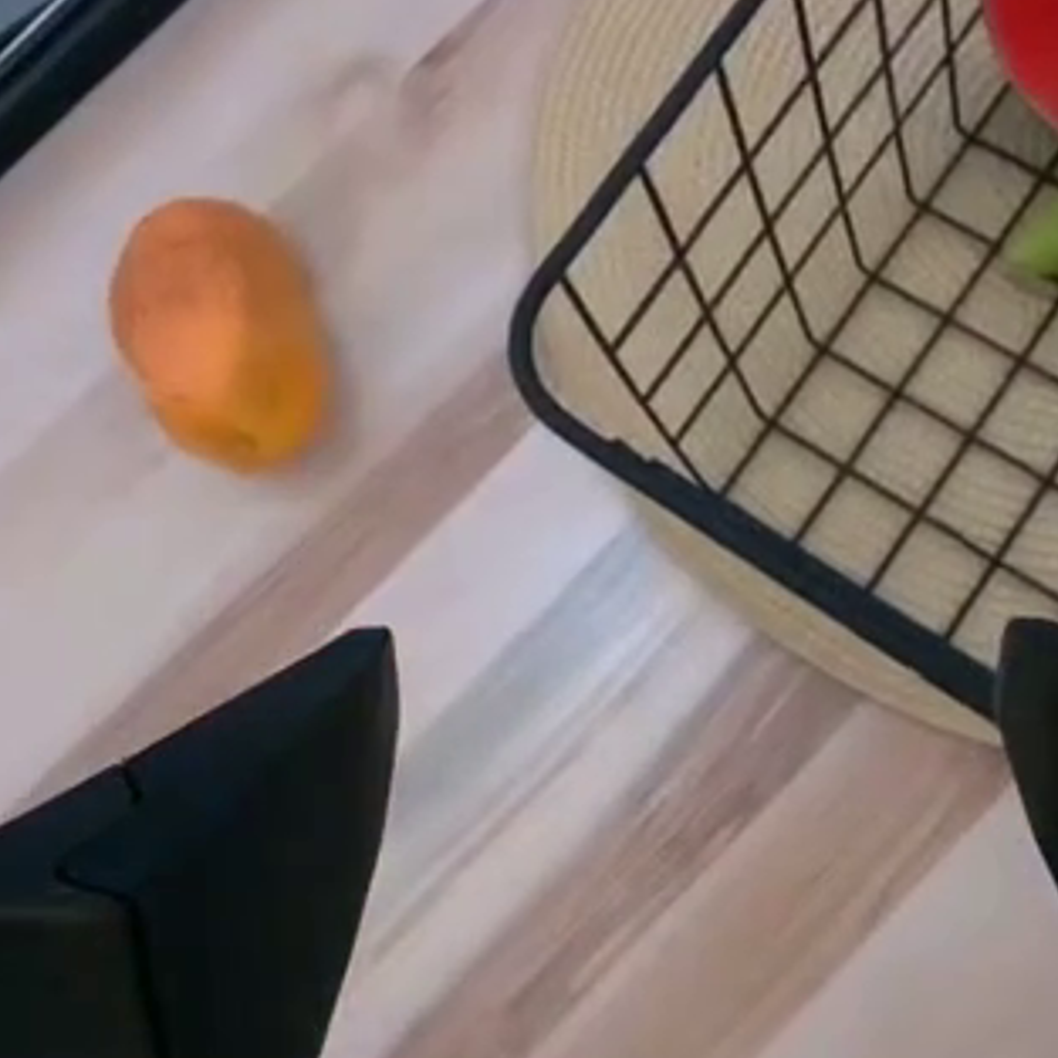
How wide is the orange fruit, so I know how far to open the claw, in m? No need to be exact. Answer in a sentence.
To grasp the orange fruit, the gripper must open about 0.06 meters.
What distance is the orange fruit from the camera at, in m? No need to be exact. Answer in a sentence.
Seen from the camera, the orange fruit lies at a depth of 0.32 meters.
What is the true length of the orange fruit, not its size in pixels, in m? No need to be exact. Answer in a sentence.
Measured end to end, the orange fruit is approximately 0.09 meters.
